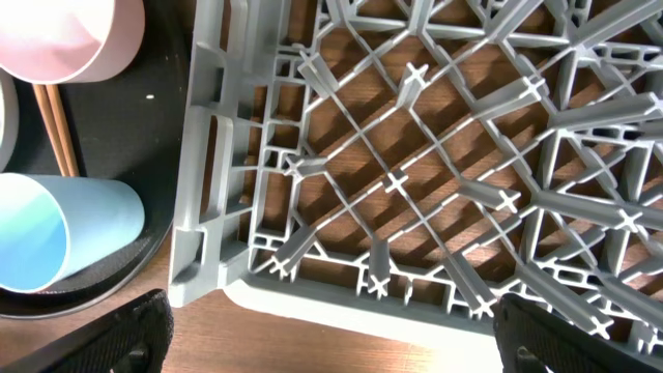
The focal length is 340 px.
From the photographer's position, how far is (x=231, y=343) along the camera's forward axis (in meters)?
0.293

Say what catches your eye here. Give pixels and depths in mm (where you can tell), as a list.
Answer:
- cup (62, 233)
- bowl (71, 37): 284 mm

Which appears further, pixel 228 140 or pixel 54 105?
pixel 54 105

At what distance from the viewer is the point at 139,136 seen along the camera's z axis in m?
0.284

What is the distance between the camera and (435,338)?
0.233 metres

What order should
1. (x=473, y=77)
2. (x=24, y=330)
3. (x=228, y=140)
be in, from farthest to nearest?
(x=24, y=330) > (x=473, y=77) > (x=228, y=140)

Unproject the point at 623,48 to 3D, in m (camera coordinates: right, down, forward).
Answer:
(0.187, -0.087, 0.211)

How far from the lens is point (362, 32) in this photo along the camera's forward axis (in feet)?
0.812

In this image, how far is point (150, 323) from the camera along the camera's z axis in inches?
3.31

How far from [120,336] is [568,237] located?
0.260m

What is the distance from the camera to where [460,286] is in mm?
193

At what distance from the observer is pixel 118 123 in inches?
11.25

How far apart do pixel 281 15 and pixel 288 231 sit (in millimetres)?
157

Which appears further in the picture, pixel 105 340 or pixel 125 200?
pixel 125 200

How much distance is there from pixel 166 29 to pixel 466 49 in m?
0.234

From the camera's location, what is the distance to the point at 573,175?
234 millimetres

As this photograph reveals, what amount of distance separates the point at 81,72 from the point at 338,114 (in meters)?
0.185

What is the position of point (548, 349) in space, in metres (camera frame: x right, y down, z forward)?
(0.048, 0.036, 0.072)
